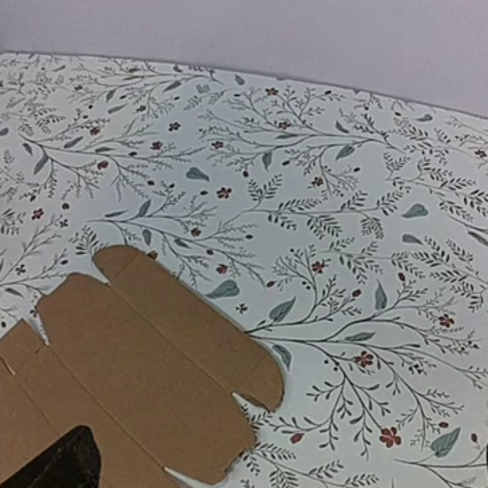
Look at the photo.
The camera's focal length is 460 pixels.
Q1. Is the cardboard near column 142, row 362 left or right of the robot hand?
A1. left

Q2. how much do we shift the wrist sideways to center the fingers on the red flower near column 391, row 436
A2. right by 3.4 inches

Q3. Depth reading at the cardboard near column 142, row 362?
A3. about 15.5 inches

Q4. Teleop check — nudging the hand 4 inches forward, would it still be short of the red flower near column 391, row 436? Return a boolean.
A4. true

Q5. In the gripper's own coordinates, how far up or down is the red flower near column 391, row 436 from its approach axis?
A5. down by 9.0 inches

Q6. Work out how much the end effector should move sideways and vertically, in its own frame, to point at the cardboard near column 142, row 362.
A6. left by 5.3 inches, down by 7.8 inches

